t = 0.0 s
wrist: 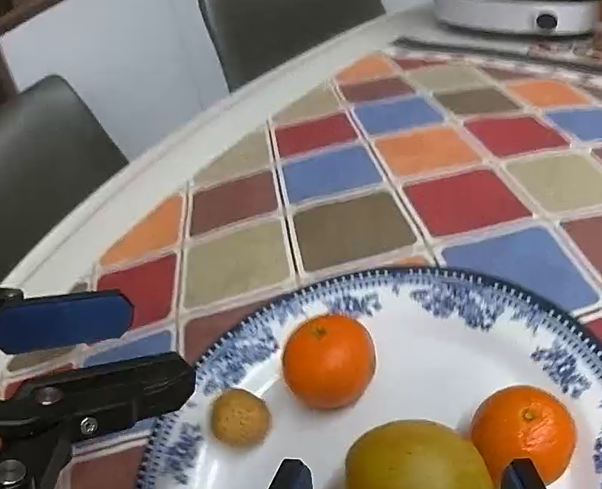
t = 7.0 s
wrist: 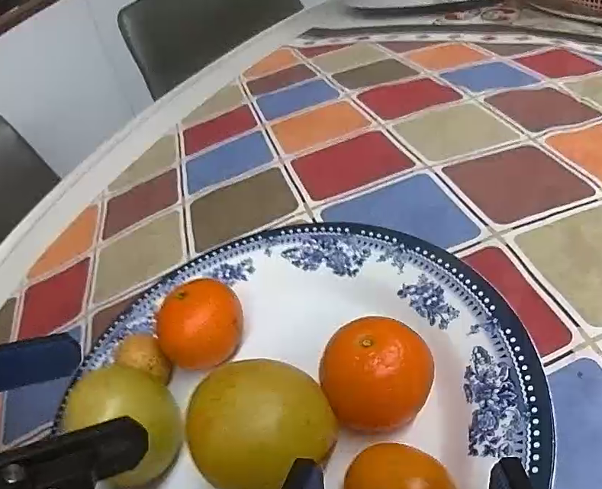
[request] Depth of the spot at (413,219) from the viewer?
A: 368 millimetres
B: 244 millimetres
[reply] B
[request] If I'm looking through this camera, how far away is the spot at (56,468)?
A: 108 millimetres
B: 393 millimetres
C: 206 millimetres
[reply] A
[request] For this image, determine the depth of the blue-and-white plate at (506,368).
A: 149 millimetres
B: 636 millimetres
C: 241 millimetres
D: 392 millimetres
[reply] A
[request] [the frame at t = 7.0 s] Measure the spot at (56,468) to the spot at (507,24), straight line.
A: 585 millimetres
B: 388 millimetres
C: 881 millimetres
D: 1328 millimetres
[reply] A
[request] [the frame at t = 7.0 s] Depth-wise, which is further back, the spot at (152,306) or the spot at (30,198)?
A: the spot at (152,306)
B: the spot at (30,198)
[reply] B
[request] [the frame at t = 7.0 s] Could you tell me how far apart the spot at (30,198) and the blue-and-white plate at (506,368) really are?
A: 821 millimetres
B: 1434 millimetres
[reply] A
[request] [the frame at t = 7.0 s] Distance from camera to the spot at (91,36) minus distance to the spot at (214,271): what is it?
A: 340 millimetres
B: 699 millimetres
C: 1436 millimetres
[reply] B
